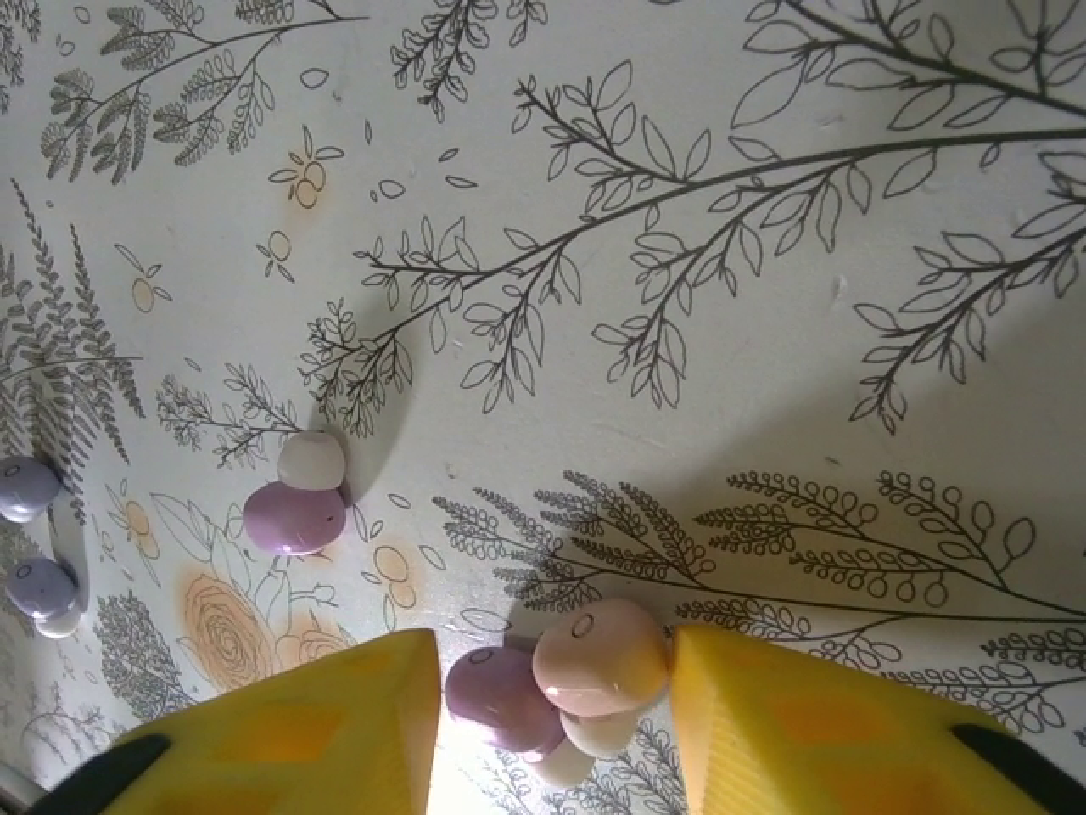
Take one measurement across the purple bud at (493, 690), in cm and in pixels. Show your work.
Physical size: about 1.8 cm
Opposite edges: (474, 649), (522, 752)
Size in the image = sqrt((522 - 474)^2 + (752 - 649)^2) = 114 px
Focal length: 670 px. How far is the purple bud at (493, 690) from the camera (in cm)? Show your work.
Depth = focal length * physical size / size in the image = 670 * 1.8 / 114 = 10.6 cm
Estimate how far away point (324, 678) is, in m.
0.07
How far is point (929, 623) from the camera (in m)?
0.08
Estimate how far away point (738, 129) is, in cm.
7.7
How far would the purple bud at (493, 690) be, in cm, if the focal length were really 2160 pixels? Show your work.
Depth = focal length * physical size / size in the image = 2160 * 1.8 / 114 = 34.1 cm
